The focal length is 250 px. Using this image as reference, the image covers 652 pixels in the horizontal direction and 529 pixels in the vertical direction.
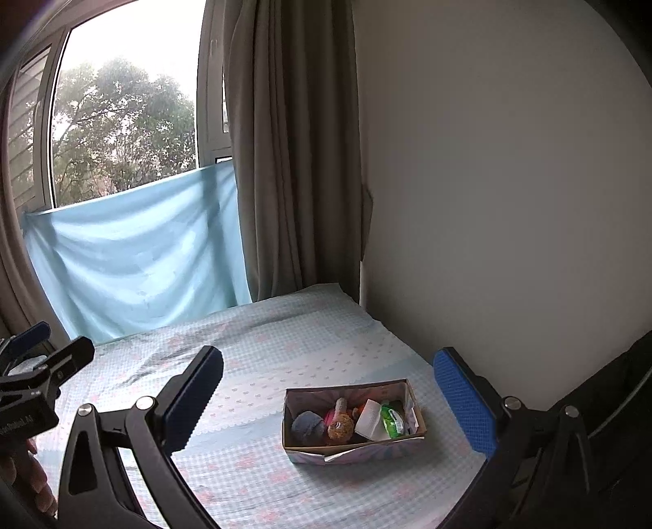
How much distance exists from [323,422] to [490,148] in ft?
2.702

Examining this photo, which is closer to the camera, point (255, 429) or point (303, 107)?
point (255, 429)

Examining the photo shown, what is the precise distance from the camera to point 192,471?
425mm

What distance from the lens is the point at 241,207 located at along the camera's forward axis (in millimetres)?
949

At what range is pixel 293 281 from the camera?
1.157 m

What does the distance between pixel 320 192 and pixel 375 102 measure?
0.478 metres

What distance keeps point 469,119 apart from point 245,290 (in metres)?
1.214

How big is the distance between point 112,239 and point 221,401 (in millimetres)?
889

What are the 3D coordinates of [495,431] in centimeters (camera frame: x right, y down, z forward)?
(5.7, 5.2, 5.8)

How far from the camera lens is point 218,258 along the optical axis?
1.140m

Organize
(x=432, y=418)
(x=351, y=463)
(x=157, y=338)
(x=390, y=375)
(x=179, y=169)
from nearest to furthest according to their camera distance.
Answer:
(x=351, y=463), (x=432, y=418), (x=390, y=375), (x=157, y=338), (x=179, y=169)

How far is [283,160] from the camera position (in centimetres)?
91.9

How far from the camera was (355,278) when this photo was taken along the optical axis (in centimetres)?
123.7

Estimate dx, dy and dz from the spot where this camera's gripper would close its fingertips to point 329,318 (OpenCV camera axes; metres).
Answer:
(0.013, 0.125, 0.848)

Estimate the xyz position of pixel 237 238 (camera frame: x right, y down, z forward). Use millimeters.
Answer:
(-424, -188, 1148)

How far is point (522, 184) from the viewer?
1.480 ft

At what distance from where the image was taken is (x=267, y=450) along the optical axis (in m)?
0.513

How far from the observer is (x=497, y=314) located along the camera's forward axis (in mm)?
607

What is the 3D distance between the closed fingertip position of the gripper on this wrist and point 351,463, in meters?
0.536

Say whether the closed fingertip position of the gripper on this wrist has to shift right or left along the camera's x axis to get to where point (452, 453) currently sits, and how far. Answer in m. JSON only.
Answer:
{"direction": "right", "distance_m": 0.317}

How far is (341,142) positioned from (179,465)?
1.312 meters

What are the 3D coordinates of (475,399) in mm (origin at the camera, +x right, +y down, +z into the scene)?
(57, 46, 74)

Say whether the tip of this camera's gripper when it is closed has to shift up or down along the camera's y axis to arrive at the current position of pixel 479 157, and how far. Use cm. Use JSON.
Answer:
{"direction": "up", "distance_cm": 37.1}

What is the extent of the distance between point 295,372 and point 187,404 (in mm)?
718

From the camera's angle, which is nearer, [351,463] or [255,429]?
[351,463]

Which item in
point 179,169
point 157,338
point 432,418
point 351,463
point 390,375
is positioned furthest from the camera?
point 179,169

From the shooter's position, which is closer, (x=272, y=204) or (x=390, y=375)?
(x=390, y=375)
